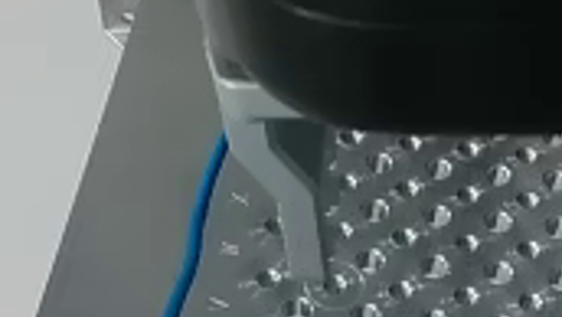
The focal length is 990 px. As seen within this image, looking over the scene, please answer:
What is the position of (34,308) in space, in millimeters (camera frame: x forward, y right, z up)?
(305, -71, -44)

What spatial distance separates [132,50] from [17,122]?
0.04m

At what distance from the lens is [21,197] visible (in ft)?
1.09

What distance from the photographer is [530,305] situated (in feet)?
0.97

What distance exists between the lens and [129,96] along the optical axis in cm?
34.9

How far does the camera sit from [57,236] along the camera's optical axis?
32.3 centimetres

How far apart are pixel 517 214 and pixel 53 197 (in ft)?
0.49

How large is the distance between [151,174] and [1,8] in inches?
4.89

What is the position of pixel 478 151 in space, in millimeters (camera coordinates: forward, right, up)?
(333, 67, 2)

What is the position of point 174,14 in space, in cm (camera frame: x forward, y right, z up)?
(37.5, -3.8, 5.2)

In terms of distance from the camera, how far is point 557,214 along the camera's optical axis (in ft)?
1.03

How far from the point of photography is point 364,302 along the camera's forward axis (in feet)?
0.96

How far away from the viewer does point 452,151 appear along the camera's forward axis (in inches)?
13.09

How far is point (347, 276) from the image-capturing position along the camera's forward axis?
0.984 ft

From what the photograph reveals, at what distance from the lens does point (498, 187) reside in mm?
322

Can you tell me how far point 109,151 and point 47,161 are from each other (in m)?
0.03
